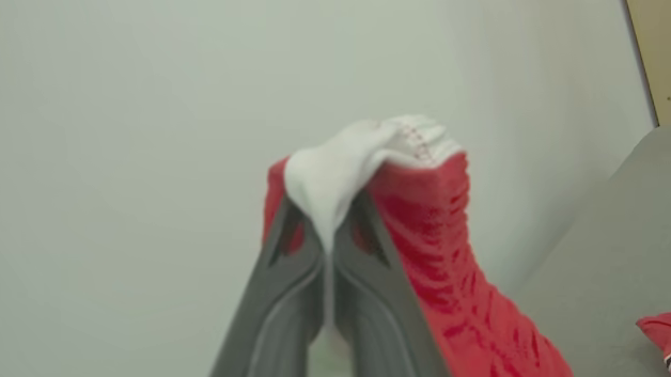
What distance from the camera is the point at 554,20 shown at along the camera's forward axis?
1481mm

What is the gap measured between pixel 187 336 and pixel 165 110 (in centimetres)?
32.0

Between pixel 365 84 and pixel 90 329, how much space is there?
61.2 centimetres

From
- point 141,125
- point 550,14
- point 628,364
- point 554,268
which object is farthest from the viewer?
point 550,14

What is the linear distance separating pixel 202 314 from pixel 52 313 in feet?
0.643

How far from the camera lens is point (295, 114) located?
0.868m

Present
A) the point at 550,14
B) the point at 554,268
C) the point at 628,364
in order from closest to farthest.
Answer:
the point at 628,364, the point at 554,268, the point at 550,14

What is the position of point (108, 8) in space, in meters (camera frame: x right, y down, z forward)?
(-0.307, -0.244, 0.678)

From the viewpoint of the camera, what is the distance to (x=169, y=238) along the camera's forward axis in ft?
2.383

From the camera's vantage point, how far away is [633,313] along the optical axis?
0.653 m

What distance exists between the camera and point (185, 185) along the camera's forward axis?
743 mm

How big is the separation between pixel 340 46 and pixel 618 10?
1.291m

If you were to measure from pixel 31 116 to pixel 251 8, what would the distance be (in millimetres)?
370

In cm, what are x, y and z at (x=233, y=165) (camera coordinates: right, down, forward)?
(-15.6, -3.7, 79.3)

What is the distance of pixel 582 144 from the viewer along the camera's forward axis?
1504 millimetres

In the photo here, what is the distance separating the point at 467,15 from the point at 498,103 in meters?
0.223

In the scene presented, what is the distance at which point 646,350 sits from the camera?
58.9 cm

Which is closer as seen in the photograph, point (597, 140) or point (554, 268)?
point (554, 268)

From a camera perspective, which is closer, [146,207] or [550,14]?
[146,207]

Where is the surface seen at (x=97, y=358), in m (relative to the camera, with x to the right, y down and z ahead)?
(-0.298, 0.213, 0.658)

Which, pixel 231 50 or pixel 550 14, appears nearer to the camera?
pixel 231 50

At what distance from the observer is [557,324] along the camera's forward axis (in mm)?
702

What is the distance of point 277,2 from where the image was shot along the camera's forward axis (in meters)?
0.849
